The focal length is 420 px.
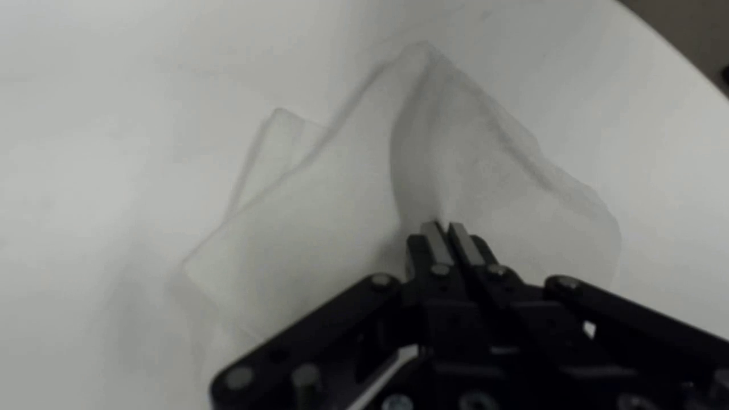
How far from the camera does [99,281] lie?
0.662 ft

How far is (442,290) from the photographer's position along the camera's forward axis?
0.393 ft

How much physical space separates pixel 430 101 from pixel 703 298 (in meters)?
0.160

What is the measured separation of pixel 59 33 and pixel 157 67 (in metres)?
0.052

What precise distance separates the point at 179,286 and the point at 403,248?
0.358 ft

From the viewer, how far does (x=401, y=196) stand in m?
0.198

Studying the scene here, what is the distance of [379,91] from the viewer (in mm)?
203

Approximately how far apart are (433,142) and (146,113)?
14.1 cm

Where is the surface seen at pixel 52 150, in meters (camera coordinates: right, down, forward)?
(-0.154, -0.028, 0.205)

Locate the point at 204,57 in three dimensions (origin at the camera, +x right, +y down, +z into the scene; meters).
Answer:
(-0.081, -0.074, 0.208)

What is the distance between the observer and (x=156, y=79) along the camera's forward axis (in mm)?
207

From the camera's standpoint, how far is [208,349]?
20.0 cm

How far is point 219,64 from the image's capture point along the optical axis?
8.17 inches

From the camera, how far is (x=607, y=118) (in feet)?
0.673

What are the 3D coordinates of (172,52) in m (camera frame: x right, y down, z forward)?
(-0.097, -0.077, 0.208)

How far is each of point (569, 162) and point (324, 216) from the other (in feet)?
0.400

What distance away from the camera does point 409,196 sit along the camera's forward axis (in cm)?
19.6

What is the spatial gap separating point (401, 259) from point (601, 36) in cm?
14.8
